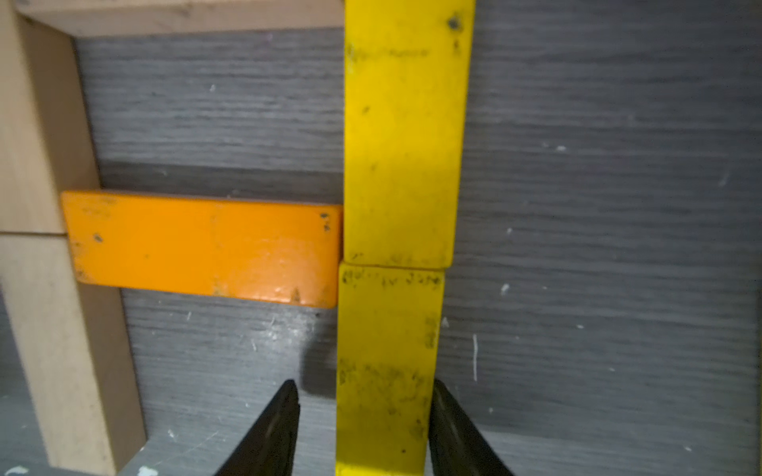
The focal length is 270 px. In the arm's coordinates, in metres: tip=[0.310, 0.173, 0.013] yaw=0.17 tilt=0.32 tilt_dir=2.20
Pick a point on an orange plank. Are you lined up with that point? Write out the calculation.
Orange plank: pixel (207, 246)
Where the gripper would land: (370, 391)
Gap right in the image ≈ -0.047 m
Gap up in the image ≈ 0.050 m
Image right, in the arm's axes = (cos(yaw), sin(yaw)) = (cos(0.17), sin(0.17)) = (0.986, 0.169)
Image up, in the arm's axes = (-sin(yaw), cos(yaw)) = (-0.169, 0.986)
Move = gap right * image right + gap up * image up = -0.047 * (0.986, 0.169) + 0.050 * (-0.169, 0.986) = (-0.055, 0.041) m
Target = tip + move = (0.310, 0.173) + (-0.055, 0.041) = (0.255, 0.214) m
Distance to move = sqrt((-0.055)^2 + 0.041^2) = 0.069 m
Lined up (within 0.02 m)? 0.069 >= 0.02, so no
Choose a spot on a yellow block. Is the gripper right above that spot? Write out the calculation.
Yellow block: pixel (390, 300)
Where the gripper would land: (370, 391)
Gap right in the image ≈ 0.008 m
Gap up in the image ≈ 0.038 m
Image right, in the arm's axes = (cos(yaw), sin(yaw)) = (cos(0.17), sin(0.17)) = (0.986, 0.169)
Image up, in the arm's axes = (-sin(yaw), cos(yaw)) = (-0.169, 0.986)
Move = gap right * image right + gap up * image up = 0.008 * (0.986, 0.169) + 0.038 * (-0.169, 0.986) = (0.001, 0.039) m
Target = tip + move = (0.310, 0.173) + (0.001, 0.039) = (0.311, 0.212) m
Distance to move = sqrt(0.001^2 + 0.039^2) = 0.039 m
Lined up (within 0.02 m)? 0.039 >= 0.02, so no
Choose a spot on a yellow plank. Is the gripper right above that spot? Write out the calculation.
Yellow plank: pixel (408, 40)
Where the gripper would land: (370, 391)
Gap right in the image ≈ 0.010 m
Gap up in the image ≈ 0.097 m
Image right, in the arm's axes = (cos(yaw), sin(yaw)) = (cos(0.17), sin(0.17)) = (0.986, 0.169)
Image up, in the arm's axes = (-sin(yaw), cos(yaw)) = (-0.169, 0.986)
Move = gap right * image right + gap up * image up = 0.010 * (0.986, 0.169) + 0.097 * (-0.169, 0.986) = (-0.007, 0.097) m
Target = tip + move = (0.310, 0.173) + (-0.007, 0.097) = (0.303, 0.270) m
Distance to move = sqrt((-0.007)^2 + 0.097^2) = 0.097 m
Lined up (within 0.02 m)? 0.097 >= 0.02, so no
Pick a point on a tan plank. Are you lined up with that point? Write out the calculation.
Tan plank: pixel (67, 318)
Where the gripper would land: (370, 391)
Gap right in the image ≈ -0.100 m
Gap up in the image ≈ 0.026 m
Image right, in the arm's axes = (cos(yaw), sin(yaw)) = (cos(0.17), sin(0.17)) = (0.986, 0.169)
Image up, in the arm's axes = (-sin(yaw), cos(yaw)) = (-0.169, 0.986)
Move = gap right * image right + gap up * image up = -0.100 * (0.986, 0.169) + 0.026 * (-0.169, 0.986) = (-0.103, 0.009) m
Target = tip + move = (0.310, 0.173) + (-0.103, 0.009) = (0.207, 0.182) m
Distance to move = sqrt((-0.103)^2 + 0.009^2) = 0.103 m
Lined up (within 0.02 m)? 0.103 >= 0.02, so no
